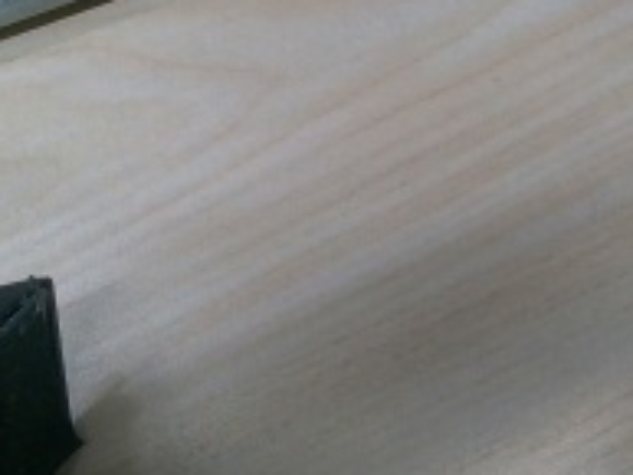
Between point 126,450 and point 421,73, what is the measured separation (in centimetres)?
8.1

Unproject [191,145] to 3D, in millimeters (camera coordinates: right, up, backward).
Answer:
(-21, 16, -124)

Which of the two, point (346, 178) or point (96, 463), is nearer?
point (96, 463)

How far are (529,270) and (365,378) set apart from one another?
3.2cm

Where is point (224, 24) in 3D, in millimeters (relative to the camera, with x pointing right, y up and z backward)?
(-17, 40, -137)

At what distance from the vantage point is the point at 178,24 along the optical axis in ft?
0.449

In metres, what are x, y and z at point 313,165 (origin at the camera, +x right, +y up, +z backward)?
(0.000, 0.012, -0.122)

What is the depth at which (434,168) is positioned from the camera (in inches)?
4.76

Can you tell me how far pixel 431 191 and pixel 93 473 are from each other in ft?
0.222

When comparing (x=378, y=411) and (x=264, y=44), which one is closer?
(x=378, y=411)

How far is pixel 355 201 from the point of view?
0.118m

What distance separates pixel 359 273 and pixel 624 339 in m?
0.042

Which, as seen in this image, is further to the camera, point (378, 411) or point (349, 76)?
point (349, 76)

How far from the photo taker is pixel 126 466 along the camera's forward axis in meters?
0.099

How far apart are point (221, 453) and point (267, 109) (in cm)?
6.0

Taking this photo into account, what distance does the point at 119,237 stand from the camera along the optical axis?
117 mm

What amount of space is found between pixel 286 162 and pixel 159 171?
22 millimetres

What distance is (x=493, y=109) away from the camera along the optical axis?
0.414 ft

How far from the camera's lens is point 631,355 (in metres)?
0.104

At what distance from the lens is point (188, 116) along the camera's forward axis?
0.127 m

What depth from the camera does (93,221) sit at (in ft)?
0.387
